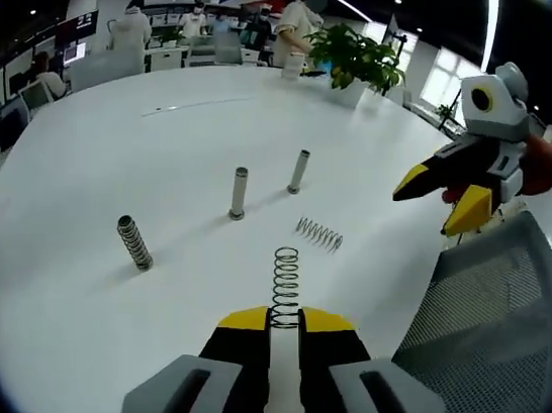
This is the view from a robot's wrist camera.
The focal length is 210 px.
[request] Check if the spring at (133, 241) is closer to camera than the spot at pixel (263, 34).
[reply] yes
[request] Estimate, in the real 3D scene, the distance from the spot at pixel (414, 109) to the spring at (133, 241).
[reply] approx 361.2 cm
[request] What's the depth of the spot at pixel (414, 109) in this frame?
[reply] I'd say 253.9 cm.
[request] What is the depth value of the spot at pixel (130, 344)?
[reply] 11.1 cm from the camera.
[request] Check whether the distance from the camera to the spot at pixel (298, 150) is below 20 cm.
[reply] no
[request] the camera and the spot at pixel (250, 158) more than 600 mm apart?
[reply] no
